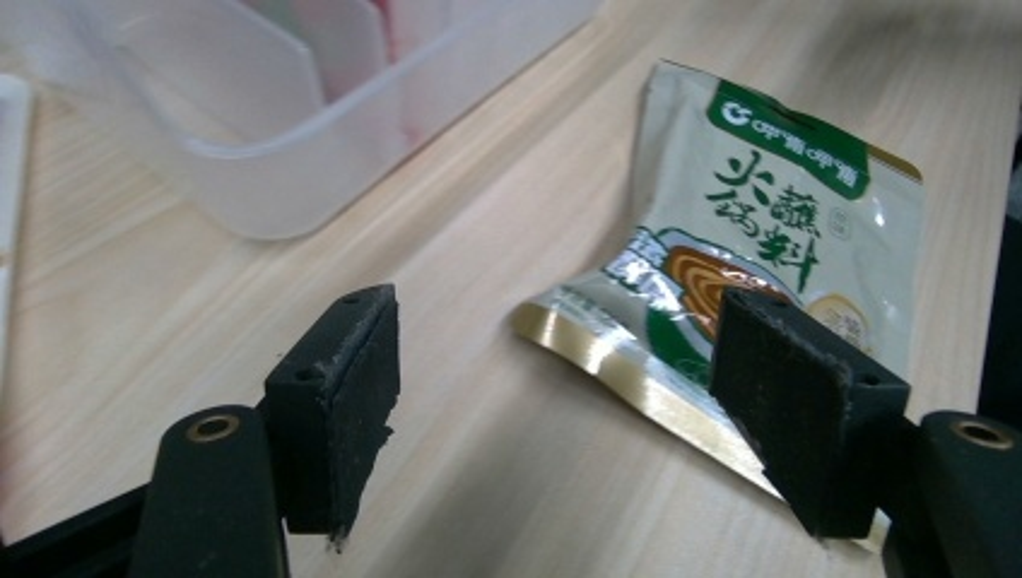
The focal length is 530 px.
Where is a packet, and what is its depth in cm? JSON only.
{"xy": [779, 205], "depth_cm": 20.1}
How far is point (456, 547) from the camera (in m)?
0.134
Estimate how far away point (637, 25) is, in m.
0.266
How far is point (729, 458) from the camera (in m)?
0.149
